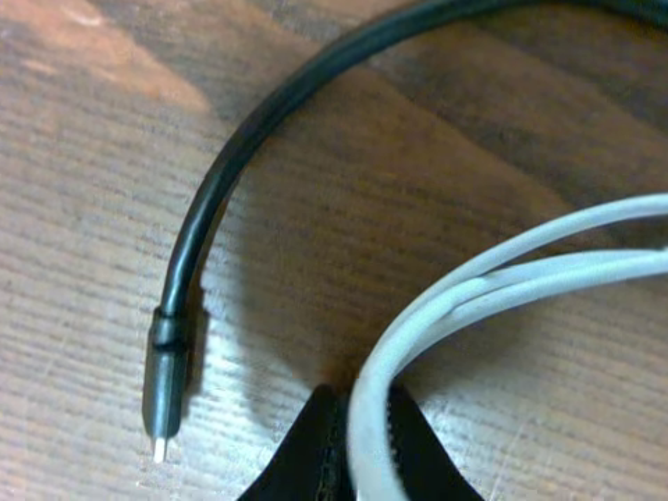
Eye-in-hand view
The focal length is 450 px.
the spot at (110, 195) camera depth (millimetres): 89
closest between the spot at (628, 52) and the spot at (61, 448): spot at (628, 52)
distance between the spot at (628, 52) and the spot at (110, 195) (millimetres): 96
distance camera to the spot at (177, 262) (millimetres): 89
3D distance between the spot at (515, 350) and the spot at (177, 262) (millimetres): 69
